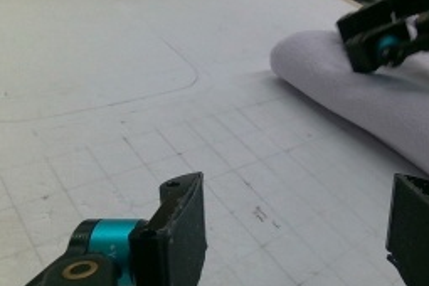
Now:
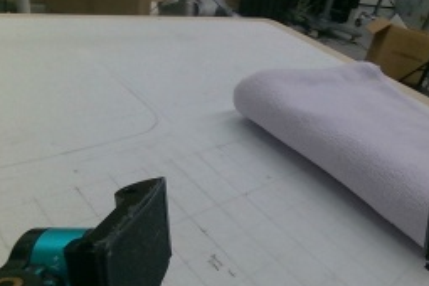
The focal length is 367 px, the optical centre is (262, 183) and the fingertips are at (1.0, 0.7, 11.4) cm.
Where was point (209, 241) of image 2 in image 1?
[253, 193]
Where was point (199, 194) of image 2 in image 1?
[242, 148]
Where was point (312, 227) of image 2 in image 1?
[353, 186]
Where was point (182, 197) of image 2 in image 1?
[226, 151]
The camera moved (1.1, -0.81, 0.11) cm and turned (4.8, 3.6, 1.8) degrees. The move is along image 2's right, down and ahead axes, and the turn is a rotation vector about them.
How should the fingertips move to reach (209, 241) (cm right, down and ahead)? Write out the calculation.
Match in image 1: (253, 193)
Lens distortion: small
With the camera's turn undone = (253, 193) rotated by (-4.8, -3.6, -1.8) degrees = (231, 225)
Parallax in x = 231 - 209 = 22 px
Pixels from centre = 231 - 262 = -31 px
Depth = (focal length * move right - pixels from centre * move ahead) / parallax = (367 * 1.1 - (-31) * 0.11) / 22 = (403.7 - (-3.41)) / 22 = 407.11 / 22 = 18.5 cm
Right of the camera = (x - centre x) * depth / focal length = (209 - 262) * 18.5 / 367 = -2.7 cm
Down from the camera = (y - centre y) * depth / focal length = (241 - 183) * 18.5 / 367 = 2.9 cm
Offset = (right, down, depth) - fingertips = (-2.7, 2.9, 18.5) - (1.0, 0.7, 11.4) = (-3.7, 2.2, 7.1) cm
Between the fingers? no
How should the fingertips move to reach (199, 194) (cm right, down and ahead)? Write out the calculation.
Match in image 1: (242, 148)
Lens distortion: small
With the camera's turn undone = (242, 148) rotated by (-4.8, -3.6, -1.8) degrees = (218, 180)
Parallax in x = 218 - 199 = 19 px
Pixels from centre = 218 - 262 = -44 px
Depth = (focal length * move right - pixels from centre * move ahead) / parallax = (367 * 1.1 - (-44) * 0.11) / 19 = (403.7 - (-4.84)) / 19 = 408.54 / 19 = 21.5 cm
Right of the camera = (x - centre x) * depth / focal length = (199 - 262) * 21.5 / 367 = -3.7 cm
Down from the camera = (y - centre y) * depth / focal length = (194 - 183) * 21.5 / 367 = 0.6 cm
Offset = (right, down, depth) - fingertips = (-3.7, 0.6, 21.5) - (1.0, 0.7, 11.4) = (-4.7, -0.1, 10.1) cm
Between the fingers? no
